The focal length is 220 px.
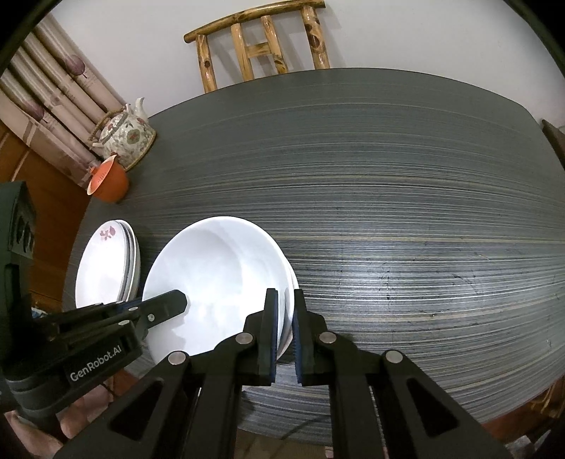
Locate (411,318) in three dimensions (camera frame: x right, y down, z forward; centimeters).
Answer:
(11.7, 7.1, 16.3)

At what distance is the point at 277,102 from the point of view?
0.331 meters

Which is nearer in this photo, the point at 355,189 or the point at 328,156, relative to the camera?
the point at 355,189

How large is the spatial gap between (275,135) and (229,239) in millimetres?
211

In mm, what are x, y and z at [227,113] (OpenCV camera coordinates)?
(-103, -238, 356)

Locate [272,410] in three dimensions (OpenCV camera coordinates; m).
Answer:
(-0.009, 0.162, 0.161)

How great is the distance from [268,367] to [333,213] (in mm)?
182

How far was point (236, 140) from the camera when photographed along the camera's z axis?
31.2 centimetres

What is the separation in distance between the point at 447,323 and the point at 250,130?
363mm

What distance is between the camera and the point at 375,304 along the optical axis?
0.178 meters

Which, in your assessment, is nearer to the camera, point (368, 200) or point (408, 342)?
point (408, 342)

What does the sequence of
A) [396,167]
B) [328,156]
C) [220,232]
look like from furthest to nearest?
[328,156]
[396,167]
[220,232]

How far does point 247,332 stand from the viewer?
0.268ft

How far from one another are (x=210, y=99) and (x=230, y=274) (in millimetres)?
448

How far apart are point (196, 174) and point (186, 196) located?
1.55 inches

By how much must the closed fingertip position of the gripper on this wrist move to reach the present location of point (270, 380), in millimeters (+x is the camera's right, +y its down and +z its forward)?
(-5, 12, -65)

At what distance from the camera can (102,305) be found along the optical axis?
0.124 metres

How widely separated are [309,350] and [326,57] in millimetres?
583

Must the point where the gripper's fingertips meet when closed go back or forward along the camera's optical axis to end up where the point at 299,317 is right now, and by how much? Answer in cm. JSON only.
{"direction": "back", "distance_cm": 3.7}

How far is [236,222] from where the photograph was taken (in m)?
0.136

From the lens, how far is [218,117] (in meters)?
0.360

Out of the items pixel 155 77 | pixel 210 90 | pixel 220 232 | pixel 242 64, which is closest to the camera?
pixel 220 232

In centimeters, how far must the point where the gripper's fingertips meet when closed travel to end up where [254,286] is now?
3.3

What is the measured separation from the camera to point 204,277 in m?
0.160

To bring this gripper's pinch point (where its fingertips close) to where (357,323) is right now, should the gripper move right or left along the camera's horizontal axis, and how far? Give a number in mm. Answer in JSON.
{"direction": "right", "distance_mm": 66}

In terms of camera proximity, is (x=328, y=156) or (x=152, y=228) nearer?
(x=328, y=156)

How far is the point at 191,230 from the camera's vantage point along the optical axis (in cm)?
14.7
